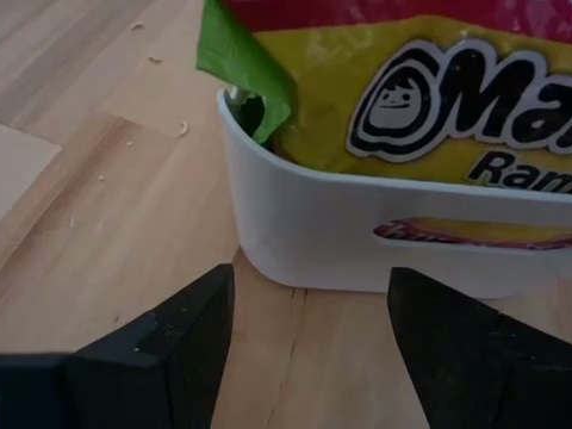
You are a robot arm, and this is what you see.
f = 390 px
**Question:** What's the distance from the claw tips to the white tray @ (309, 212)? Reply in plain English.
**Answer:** That's about 1.1 inches.

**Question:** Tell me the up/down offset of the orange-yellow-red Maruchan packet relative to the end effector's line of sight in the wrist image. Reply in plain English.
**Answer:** Move 2.1 inches up.

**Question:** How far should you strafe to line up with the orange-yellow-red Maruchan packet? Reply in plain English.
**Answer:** About 1.0 inches right, I think.

